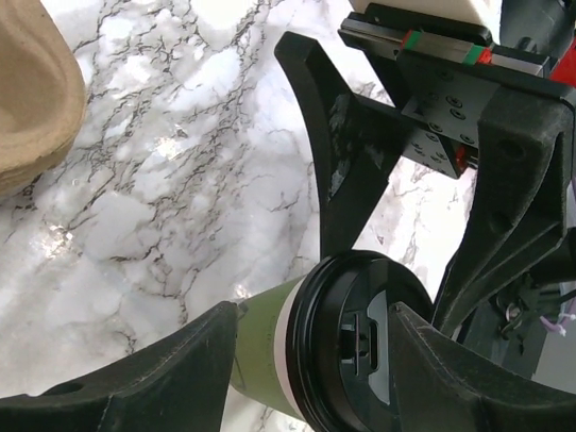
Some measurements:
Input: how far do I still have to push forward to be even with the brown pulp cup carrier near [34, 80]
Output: Still 8.6 centimetres.
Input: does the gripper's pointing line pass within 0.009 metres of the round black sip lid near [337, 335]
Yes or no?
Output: No.
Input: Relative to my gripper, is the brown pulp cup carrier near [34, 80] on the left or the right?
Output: I'd say left.
